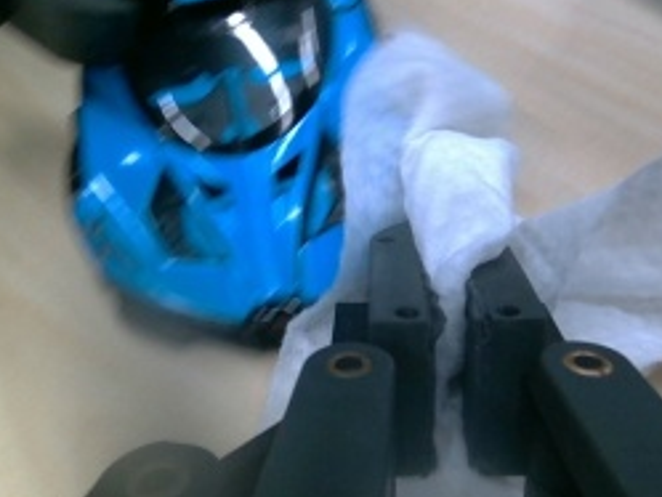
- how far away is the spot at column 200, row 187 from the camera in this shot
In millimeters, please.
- It's 108 mm away.
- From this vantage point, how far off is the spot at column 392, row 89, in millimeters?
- Depth: 95 mm.
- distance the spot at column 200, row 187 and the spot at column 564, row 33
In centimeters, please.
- Straight line: 9.7 cm.
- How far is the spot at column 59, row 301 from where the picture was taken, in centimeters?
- Roughly 13.0 cm.
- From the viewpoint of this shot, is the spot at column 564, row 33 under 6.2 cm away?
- nope
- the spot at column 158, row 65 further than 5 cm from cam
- yep
